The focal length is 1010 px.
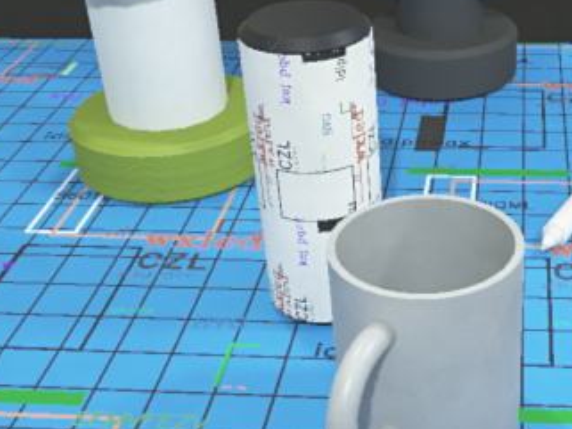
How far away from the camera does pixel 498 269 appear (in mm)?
374

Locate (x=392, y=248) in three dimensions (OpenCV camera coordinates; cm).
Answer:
(4.1, 1.3, 38.9)

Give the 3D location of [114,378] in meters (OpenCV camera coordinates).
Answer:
(-0.071, 0.069, 0.437)

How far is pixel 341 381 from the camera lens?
316mm

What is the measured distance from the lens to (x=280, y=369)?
1.411ft

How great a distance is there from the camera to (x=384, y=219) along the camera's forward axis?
0.38m

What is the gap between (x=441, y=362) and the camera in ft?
1.10

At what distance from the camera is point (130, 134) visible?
0.56 m

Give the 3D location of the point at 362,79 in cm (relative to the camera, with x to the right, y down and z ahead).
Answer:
(3.0, -5.3, 40.2)

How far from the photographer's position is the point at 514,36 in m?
0.66

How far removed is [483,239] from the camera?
0.38 meters

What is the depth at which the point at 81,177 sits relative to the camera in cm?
58.9
